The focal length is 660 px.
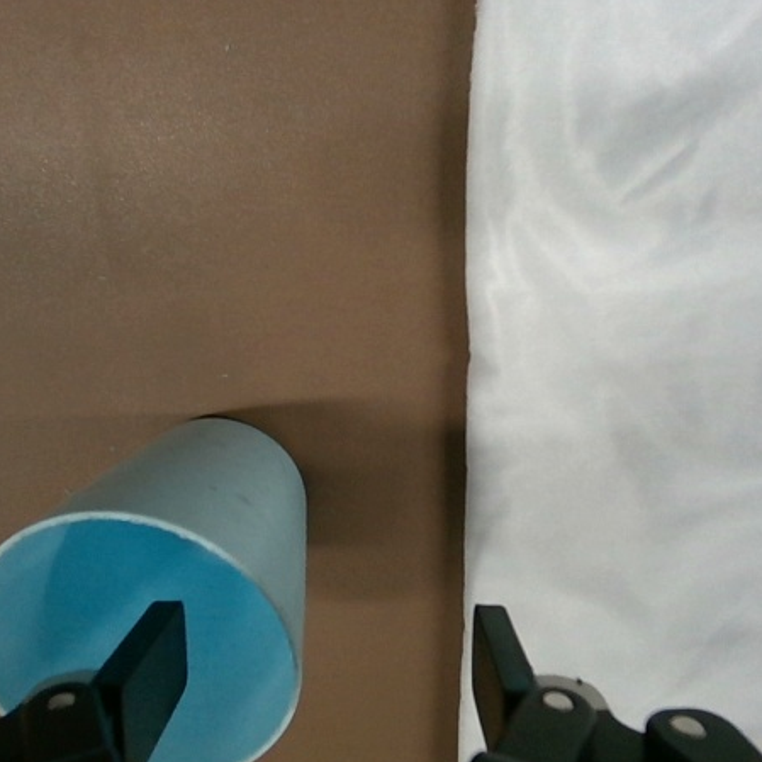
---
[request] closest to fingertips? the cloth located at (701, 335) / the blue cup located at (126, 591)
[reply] The blue cup.
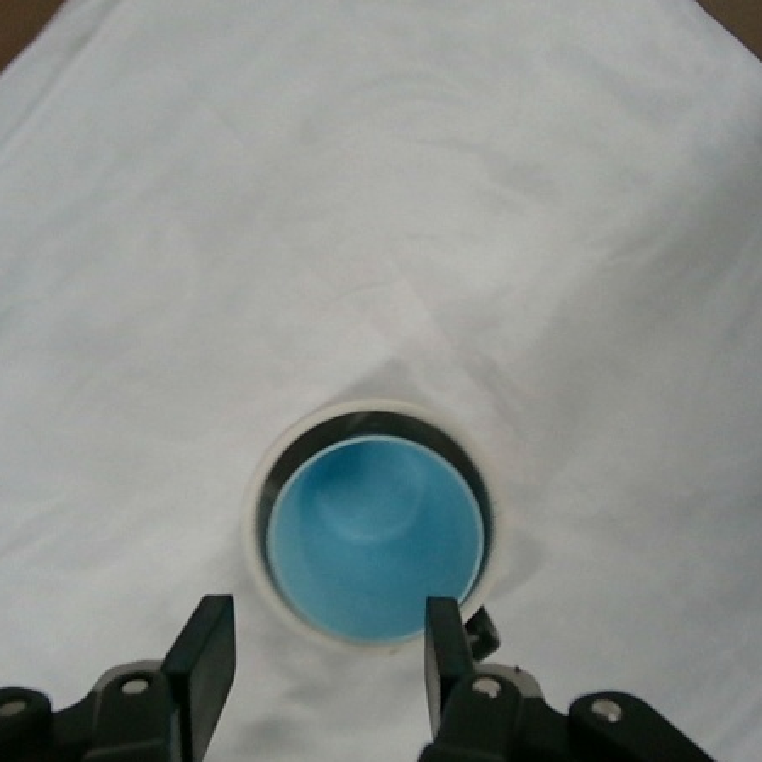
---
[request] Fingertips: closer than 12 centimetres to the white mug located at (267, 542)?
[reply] Yes.
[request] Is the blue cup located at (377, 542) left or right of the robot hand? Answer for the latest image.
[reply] Right.
